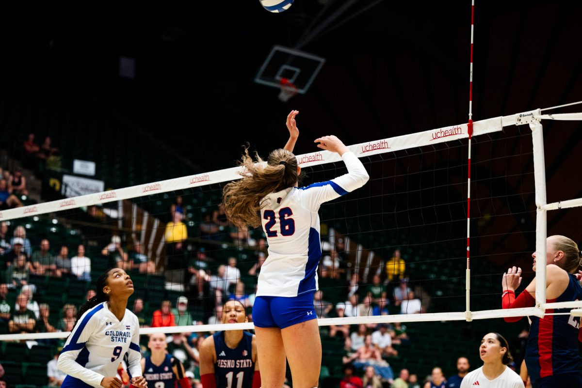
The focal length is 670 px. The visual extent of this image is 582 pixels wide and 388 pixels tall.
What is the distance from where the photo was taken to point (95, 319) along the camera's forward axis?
232 inches

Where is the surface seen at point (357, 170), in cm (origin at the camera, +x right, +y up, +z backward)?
(44, 16, -442)

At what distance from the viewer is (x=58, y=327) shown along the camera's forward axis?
11703 mm

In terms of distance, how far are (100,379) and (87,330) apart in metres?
0.44

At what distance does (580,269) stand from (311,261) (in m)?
4.10

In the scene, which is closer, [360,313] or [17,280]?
[17,280]

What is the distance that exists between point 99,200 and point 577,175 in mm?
12773

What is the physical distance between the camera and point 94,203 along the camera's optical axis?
8.04 metres

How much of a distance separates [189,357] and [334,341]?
4059 millimetres

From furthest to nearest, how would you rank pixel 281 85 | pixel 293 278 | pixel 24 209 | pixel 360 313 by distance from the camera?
pixel 281 85, pixel 360 313, pixel 24 209, pixel 293 278

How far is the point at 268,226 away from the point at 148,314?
9.87 m

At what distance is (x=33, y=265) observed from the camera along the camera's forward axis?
13094 mm

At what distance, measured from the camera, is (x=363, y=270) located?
1814cm

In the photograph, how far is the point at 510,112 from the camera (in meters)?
18.5

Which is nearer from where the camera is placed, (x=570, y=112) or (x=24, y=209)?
(x=24, y=209)

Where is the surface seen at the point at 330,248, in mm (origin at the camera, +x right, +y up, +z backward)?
(1034, -1439, -17812)

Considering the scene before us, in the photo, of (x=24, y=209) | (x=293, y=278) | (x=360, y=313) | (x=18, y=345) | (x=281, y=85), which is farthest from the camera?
(x=281, y=85)

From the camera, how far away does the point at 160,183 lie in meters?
7.54

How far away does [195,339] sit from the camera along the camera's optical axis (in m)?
12.5

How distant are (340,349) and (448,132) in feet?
33.3

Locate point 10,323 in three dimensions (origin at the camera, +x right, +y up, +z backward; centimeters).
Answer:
(-454, -211, -1091)

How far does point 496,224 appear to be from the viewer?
19.7 meters

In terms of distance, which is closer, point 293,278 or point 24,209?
point 293,278
